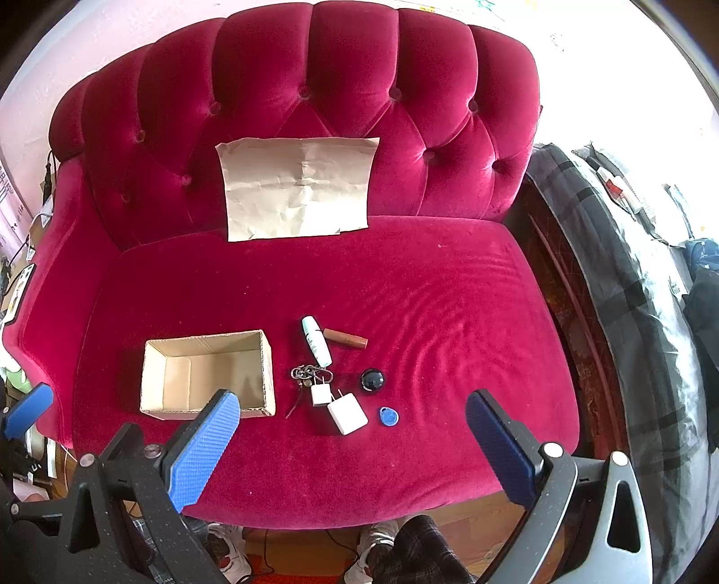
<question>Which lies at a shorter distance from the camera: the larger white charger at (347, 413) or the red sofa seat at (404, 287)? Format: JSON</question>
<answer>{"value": "larger white charger"}</answer>
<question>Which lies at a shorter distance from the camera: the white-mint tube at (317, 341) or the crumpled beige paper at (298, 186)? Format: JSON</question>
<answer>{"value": "white-mint tube"}</answer>
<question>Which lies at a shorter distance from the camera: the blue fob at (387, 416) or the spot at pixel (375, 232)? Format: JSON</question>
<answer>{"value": "blue fob at (387, 416)"}</answer>
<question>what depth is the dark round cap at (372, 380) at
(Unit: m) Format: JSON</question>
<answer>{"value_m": 0.400}</answer>
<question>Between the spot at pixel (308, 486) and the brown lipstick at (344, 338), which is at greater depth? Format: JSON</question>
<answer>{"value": "brown lipstick at (344, 338)"}</answer>
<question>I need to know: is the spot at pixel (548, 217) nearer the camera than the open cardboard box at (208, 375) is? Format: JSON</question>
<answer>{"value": false}</answer>
